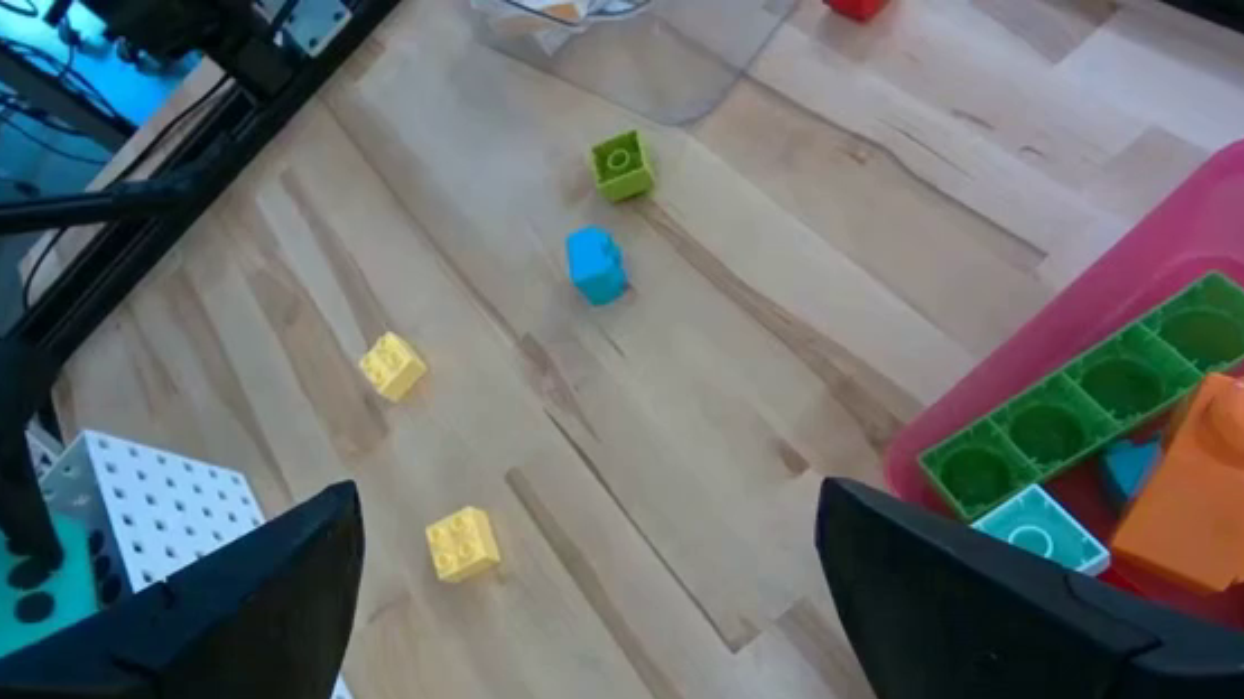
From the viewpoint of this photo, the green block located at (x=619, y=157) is 43.8 cm away.
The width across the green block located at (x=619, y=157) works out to 3.4 cm.
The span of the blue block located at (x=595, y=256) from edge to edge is 3.0 cm.
